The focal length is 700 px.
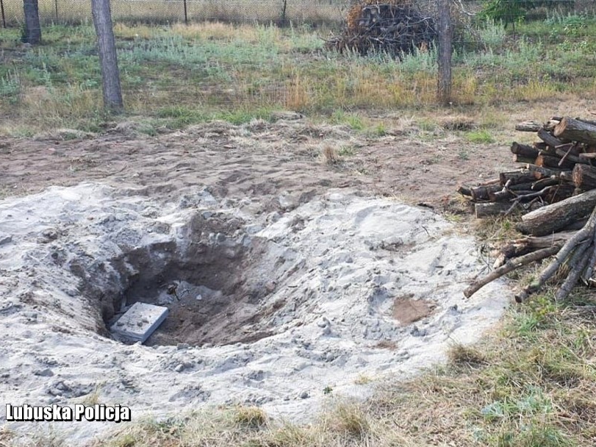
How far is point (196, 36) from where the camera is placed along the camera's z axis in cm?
1844

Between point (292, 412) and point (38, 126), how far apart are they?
7.62 metres

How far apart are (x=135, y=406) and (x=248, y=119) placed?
265 inches

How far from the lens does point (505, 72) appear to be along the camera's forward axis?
1303 centimetres

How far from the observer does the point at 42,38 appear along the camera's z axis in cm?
1775

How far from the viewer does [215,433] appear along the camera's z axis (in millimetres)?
3525

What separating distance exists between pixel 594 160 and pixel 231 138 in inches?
202

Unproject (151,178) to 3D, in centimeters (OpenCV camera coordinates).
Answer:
(-160, -49, 765)

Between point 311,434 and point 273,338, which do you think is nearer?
point 311,434

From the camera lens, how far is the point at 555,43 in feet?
52.5

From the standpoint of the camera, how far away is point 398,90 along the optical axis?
11402 mm

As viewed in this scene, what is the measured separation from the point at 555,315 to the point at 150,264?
3664 mm

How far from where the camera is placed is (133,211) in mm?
6868

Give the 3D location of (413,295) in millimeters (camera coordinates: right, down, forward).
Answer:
(837, 520, 5100)

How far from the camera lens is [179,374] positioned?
166 inches

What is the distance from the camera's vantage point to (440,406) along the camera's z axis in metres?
3.69

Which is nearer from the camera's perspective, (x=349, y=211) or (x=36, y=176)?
(x=349, y=211)

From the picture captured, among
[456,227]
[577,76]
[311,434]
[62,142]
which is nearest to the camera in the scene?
[311,434]

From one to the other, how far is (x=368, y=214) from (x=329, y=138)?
2913mm

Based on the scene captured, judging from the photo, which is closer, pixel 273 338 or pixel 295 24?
pixel 273 338

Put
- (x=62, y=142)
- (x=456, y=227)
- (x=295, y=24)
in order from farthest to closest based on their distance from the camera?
(x=295, y=24)
(x=62, y=142)
(x=456, y=227)

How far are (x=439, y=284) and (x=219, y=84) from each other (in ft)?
29.2

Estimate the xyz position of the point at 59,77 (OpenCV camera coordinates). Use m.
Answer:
(-4.57, -2.79, 13.39)
